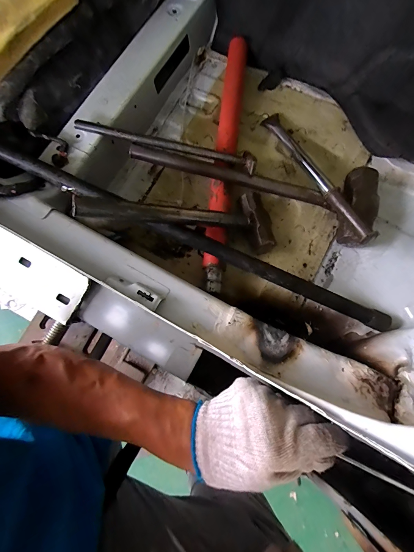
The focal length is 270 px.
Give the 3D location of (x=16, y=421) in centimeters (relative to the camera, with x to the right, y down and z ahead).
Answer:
(-23.8, 18.2, 33.1)

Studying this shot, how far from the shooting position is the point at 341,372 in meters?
0.348

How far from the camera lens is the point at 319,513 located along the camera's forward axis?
3.837 ft

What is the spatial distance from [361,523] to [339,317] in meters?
0.294

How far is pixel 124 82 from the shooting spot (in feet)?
1.675

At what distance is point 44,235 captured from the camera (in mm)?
389

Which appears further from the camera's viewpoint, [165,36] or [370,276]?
[165,36]

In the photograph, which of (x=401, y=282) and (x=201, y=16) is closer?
(x=401, y=282)

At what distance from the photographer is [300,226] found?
0.493 meters

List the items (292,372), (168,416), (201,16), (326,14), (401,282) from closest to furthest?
(168,416) → (292,372) → (401,282) → (326,14) → (201,16)

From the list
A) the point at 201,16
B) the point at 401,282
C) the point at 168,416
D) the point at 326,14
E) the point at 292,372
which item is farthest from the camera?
the point at 201,16

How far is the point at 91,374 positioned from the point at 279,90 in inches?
25.33

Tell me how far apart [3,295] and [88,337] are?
1.689ft

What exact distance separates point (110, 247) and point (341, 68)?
1.831ft

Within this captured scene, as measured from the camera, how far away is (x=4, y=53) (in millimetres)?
415

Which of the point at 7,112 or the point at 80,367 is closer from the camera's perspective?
the point at 80,367

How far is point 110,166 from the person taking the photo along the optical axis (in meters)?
0.510

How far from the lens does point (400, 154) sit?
1.537ft

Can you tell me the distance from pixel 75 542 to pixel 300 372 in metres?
0.313

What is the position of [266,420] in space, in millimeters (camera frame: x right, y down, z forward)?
(50, 120, 222)

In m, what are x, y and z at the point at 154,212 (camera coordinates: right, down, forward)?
(-0.074, -0.089, 0.373)

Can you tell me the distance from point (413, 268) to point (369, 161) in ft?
0.750

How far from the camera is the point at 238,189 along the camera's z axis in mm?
474
